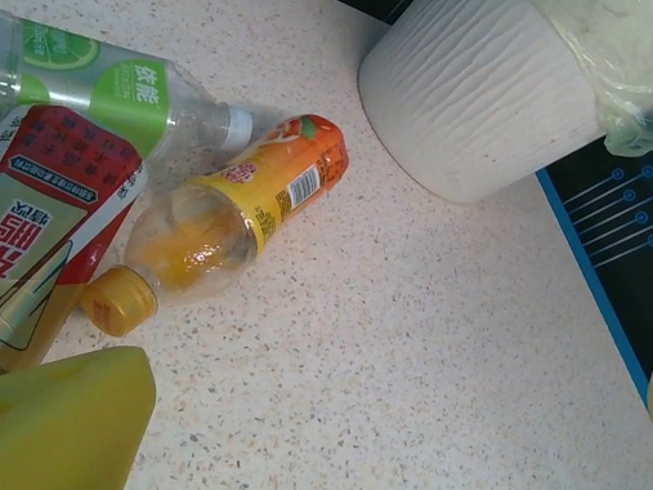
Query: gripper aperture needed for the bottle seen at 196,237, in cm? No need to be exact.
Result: It measures about 6 cm.
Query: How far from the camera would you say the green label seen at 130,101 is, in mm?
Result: Around 274 mm.
